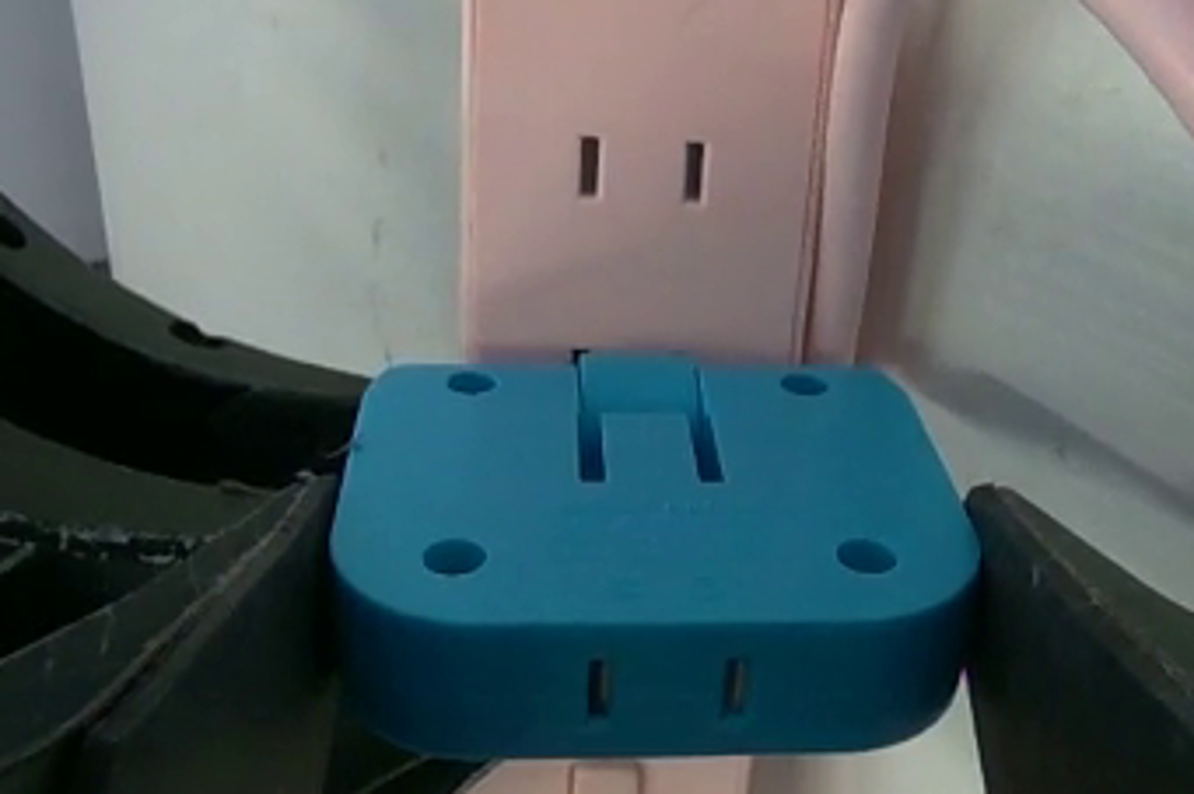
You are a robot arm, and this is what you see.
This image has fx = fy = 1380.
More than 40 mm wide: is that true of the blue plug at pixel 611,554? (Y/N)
Y
